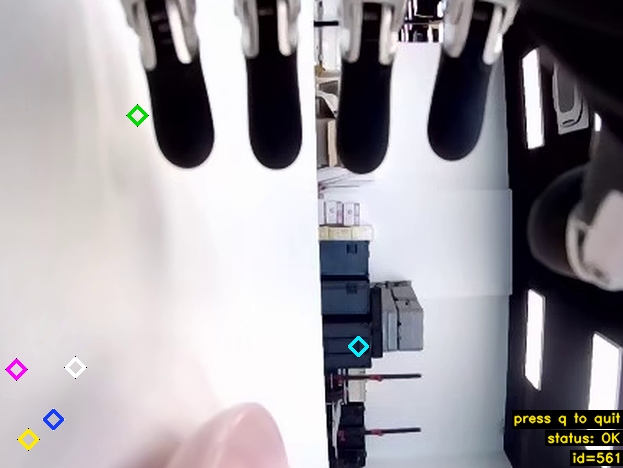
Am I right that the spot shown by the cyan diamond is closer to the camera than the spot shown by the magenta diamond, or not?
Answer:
no
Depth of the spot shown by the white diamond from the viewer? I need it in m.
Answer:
Looking through the camera, the spot shown by the white diamond is about 0.102 m away.
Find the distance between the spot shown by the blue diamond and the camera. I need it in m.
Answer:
The spot shown by the blue diamond lies at roughly 0.093 m from the camera.
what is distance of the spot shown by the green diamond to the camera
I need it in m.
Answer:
The spot shown by the green diamond is at a depth of 0.136 m.
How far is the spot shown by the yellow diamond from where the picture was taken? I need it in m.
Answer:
The spot shown by the yellow diamond is at a depth of 0.083 m.
